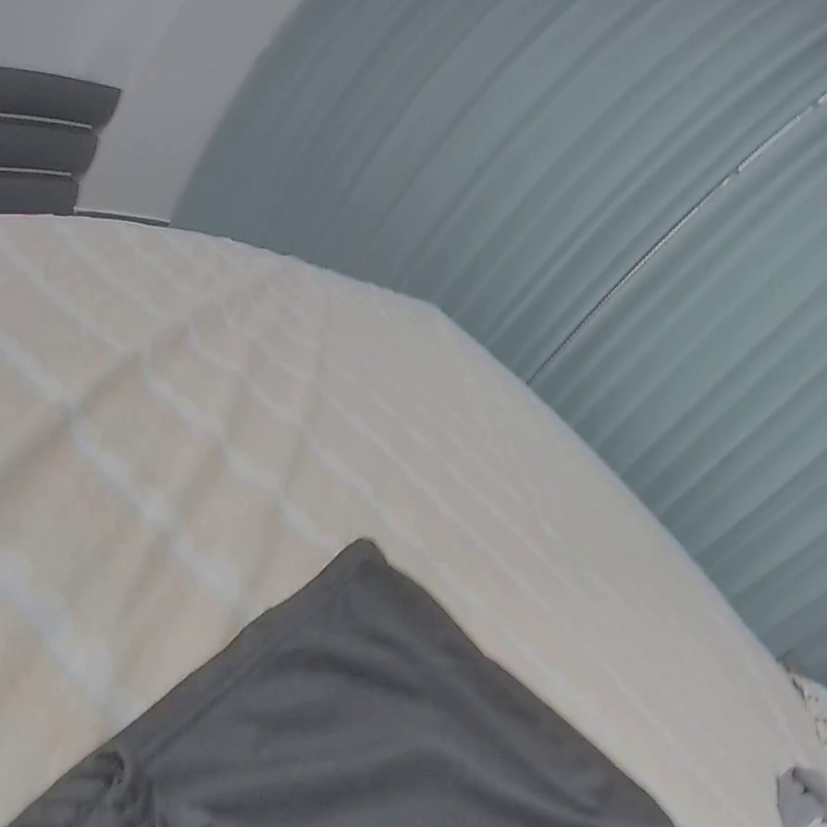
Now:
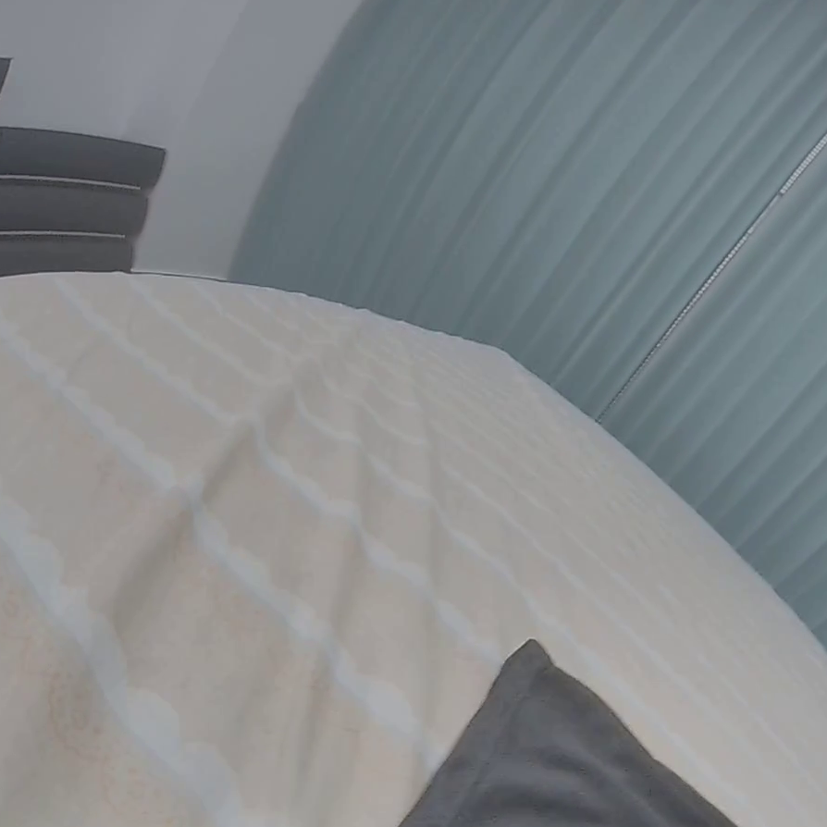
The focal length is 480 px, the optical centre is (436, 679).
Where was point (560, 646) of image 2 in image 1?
[405, 552]
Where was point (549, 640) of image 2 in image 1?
[391, 544]
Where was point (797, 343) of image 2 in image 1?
[731, 320]
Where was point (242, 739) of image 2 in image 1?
[81, 587]
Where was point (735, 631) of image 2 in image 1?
[625, 576]
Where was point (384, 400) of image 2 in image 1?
[283, 338]
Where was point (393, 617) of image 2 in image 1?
[239, 511]
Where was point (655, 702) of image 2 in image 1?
[506, 614]
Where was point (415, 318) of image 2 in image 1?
[355, 271]
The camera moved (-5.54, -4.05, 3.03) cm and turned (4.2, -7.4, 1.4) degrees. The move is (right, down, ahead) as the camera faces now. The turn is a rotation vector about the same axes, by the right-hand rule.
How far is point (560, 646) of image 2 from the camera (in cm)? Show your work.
Match in image 1: (405, 552)
Lens distortion: small
Corrected for the turn = (405, 552) rotated by (-4.2, 7.4, -1.4) degrees = (464, 589)
Parallax in x = 464 - 560 = -96 px
Pixels from centre = 464 - 436 = 28 px
Depth = (focal length × move right - pixels from centre × move ahead) / parallax = (480 × (-5.54) - 28 × 3.03) / (-96) = (-2659.2 - 84.84) / (-96) = -2744.04 / (-96) = 28.6 cm
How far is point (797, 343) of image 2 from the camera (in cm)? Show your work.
Match in image 1: (731, 320)
Lens distortion: too large to triangulate
Depth by eye ≈ 96.3 cm
